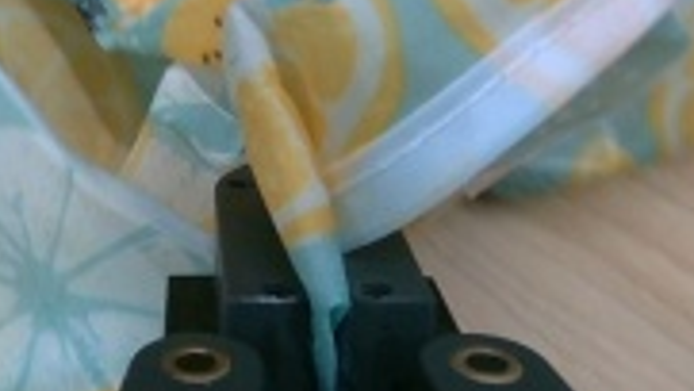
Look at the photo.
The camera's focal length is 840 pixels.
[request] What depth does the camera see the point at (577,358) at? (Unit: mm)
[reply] 180 millimeters
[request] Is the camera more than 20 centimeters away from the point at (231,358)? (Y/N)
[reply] N
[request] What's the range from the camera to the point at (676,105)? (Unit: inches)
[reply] 7.3 inches
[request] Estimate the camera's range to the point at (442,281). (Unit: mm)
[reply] 180 millimeters
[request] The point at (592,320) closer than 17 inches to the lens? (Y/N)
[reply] Y
